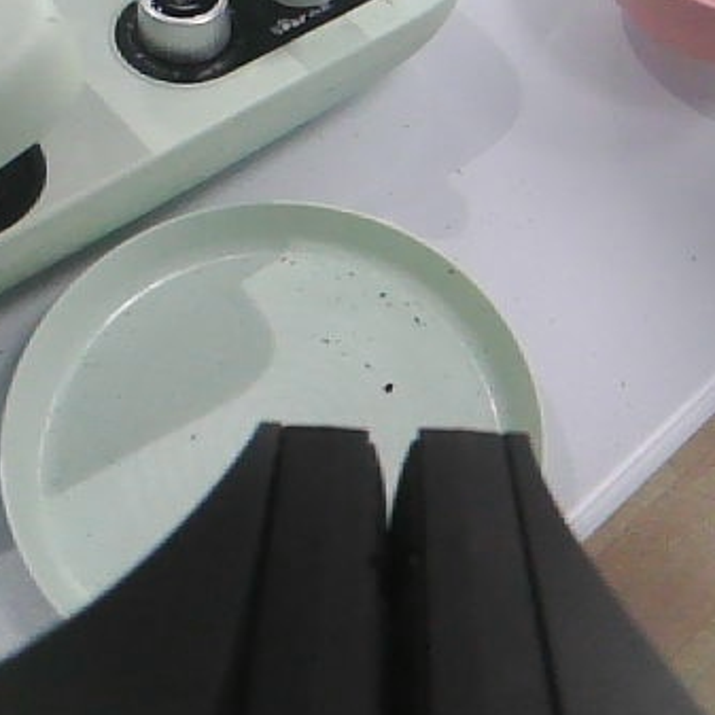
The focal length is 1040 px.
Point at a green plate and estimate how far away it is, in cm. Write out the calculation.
Position in the image: (234, 319)
Edge pixels: (0, 459), (478, 289)
Size in the image = √((478 - 0)² + (459 - 289)²) = 507 px
Physical size ≈ 18.1 cm
Distance = focal length · physical size / size in the image = 1040 · 18.1 / 507 = 37.1 cm
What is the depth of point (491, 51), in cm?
50.3
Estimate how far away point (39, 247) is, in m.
0.358
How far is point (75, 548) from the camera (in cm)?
34.4
